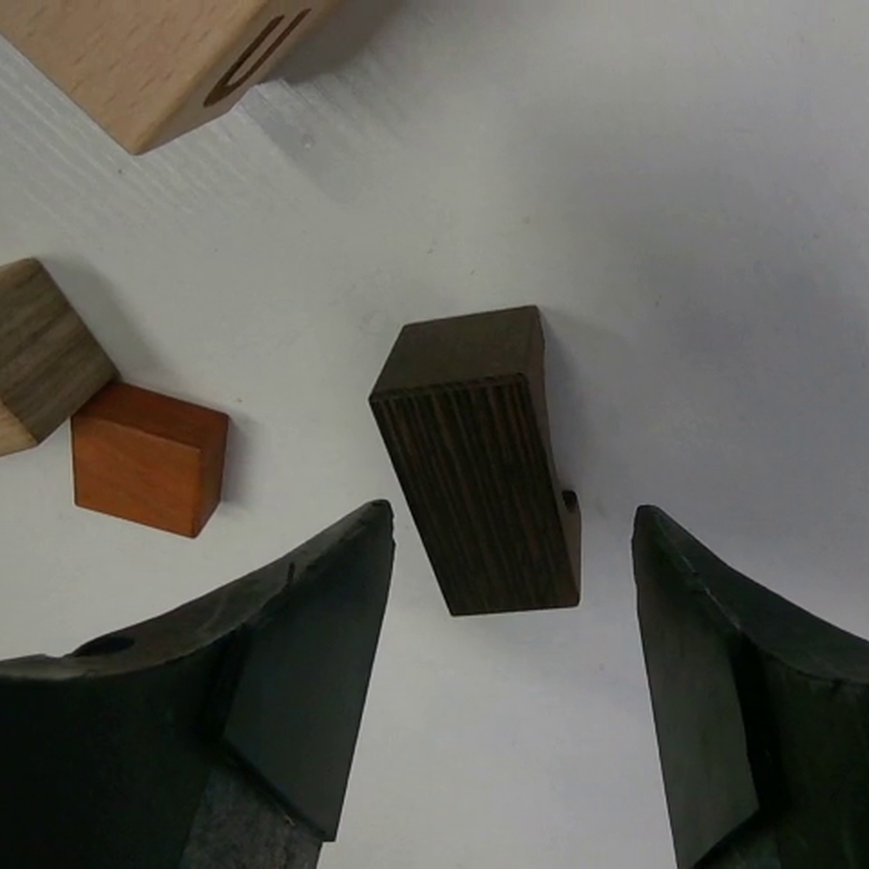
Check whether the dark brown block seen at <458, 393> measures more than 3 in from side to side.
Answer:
No.
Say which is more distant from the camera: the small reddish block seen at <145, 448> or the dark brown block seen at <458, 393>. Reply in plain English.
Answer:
Between the small reddish block seen at <145, 448> and the dark brown block seen at <458, 393>, the object deeper in the scene is the small reddish block.
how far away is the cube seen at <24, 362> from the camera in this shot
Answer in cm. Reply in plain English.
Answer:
From the lens, the cube seen at <24, 362> is about 14.0 cm away.
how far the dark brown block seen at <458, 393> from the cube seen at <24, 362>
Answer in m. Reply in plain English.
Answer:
A straight line from the dark brown block seen at <458, 393> to the cube seen at <24, 362> would be 0.090 m long.
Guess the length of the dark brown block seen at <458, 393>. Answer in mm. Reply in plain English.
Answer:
The overall length of the dark brown block seen at <458, 393> works out to 64 mm.
